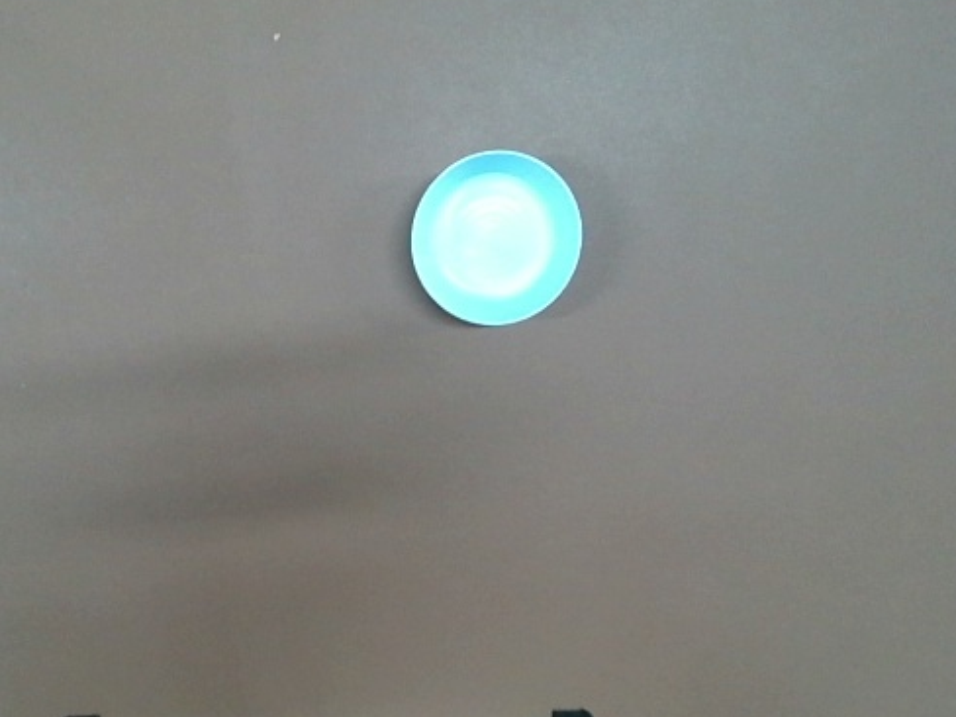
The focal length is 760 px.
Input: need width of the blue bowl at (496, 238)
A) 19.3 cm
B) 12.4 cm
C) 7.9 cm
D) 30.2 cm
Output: B)
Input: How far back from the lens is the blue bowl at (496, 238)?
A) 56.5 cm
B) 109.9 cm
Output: A)
